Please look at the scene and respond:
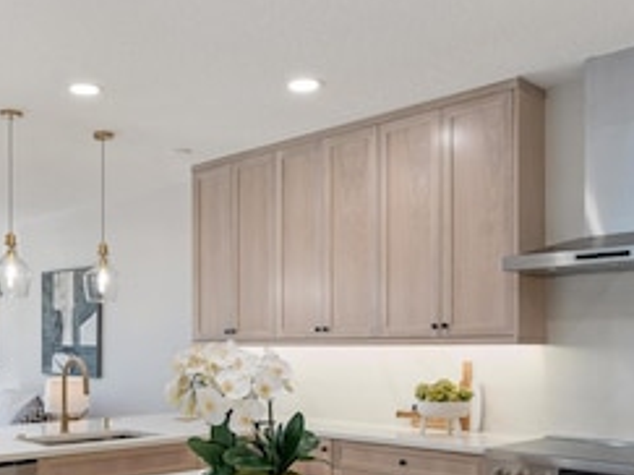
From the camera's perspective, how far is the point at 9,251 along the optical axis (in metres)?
3.62

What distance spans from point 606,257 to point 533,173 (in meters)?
0.72

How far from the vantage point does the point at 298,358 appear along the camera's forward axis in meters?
4.97

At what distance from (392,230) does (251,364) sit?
235 cm

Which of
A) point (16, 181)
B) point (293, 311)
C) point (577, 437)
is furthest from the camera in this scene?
point (16, 181)

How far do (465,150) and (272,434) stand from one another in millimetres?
2355

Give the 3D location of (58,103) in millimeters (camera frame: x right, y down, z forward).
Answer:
(-1271, -648, 3862)

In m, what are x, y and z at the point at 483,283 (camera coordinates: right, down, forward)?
(0.76, 0.23, 3.80)

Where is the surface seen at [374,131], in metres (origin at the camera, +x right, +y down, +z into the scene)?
(0.28, -0.53, 4.30)

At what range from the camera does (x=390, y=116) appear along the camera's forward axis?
4245 mm

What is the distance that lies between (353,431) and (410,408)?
0.46 m

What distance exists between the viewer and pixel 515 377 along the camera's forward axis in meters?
4.00

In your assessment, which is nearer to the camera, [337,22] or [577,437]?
[337,22]

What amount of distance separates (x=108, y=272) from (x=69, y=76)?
1.05 m

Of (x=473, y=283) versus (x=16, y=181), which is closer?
(x=473, y=283)

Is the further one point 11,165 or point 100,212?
point 100,212

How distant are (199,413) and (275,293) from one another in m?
2.80

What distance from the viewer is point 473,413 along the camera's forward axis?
4.09m

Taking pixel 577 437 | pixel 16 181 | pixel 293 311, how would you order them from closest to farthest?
pixel 577 437, pixel 293 311, pixel 16 181

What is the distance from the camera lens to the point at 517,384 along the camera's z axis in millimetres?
3984

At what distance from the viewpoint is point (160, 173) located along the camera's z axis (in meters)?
5.45

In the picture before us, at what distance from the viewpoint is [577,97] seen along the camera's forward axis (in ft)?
12.9

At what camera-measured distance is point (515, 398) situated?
398cm
